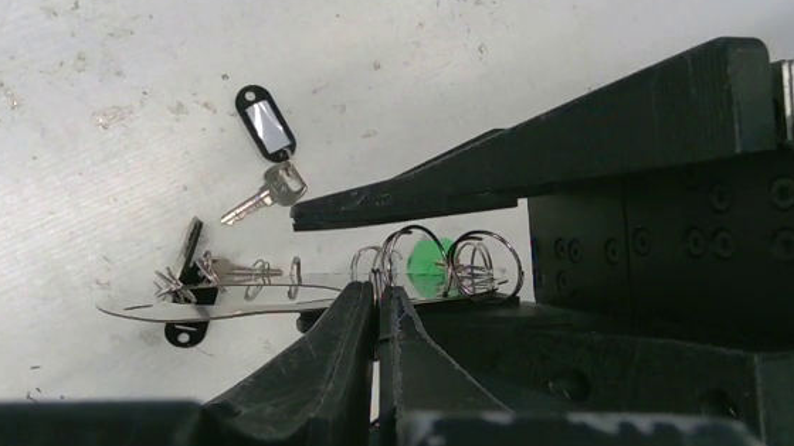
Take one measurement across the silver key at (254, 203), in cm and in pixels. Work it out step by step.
True span ≈ 5.1 cm
Edge pixels: (225, 223), (298, 174)
Apparent span = √((298 − 225)² + (223 − 174)²) = 88 px
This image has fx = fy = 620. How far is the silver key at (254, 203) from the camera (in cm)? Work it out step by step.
Depth = focal length × true span ÷ apparent span = 620 × 5.1 ÷ 88 = 35.9 cm
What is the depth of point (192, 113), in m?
0.35
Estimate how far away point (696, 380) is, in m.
0.12
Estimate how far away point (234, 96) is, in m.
0.36
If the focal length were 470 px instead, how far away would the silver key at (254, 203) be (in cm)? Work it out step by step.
Depth = focal length × true span ÷ apparent span = 470 × 5.1 ÷ 88 = 27.2 cm
